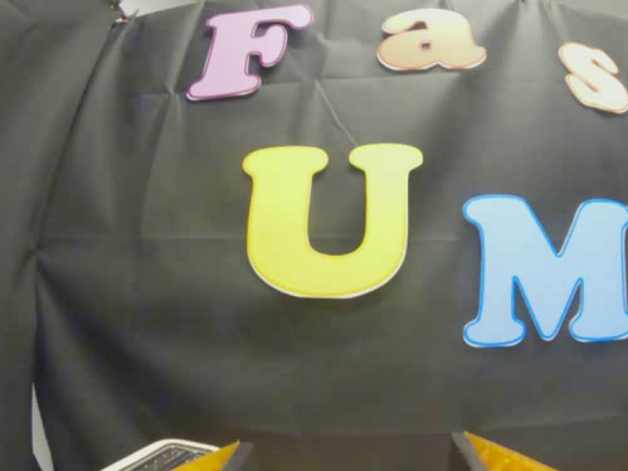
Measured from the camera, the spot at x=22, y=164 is 0.747 m away.
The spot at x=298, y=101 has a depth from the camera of 0.876 m.
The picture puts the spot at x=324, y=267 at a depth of 0.754 m.
